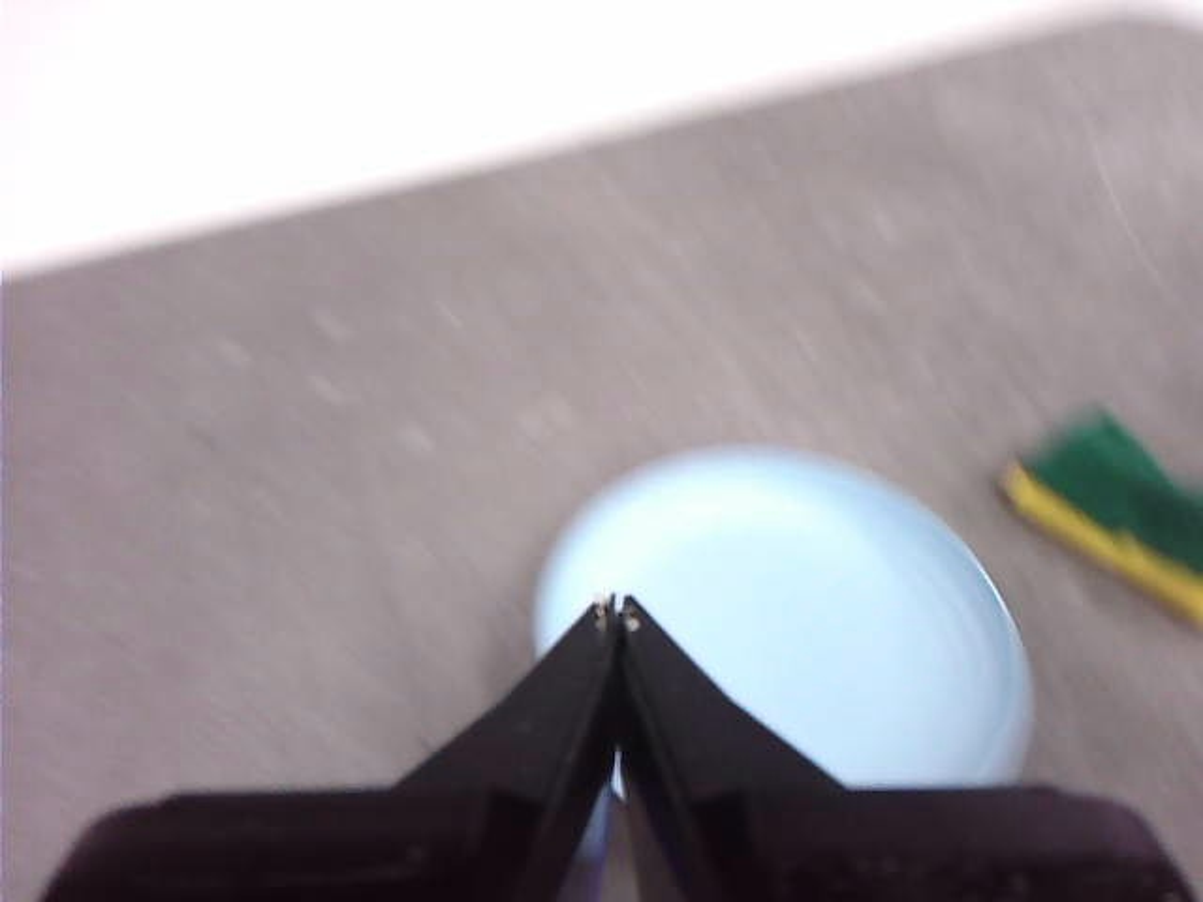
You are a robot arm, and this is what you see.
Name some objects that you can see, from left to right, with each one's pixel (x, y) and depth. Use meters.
1. light blue plate: [818, 594]; 0.400 m
2. green and yellow sponge: [1094, 487]; 0.413 m

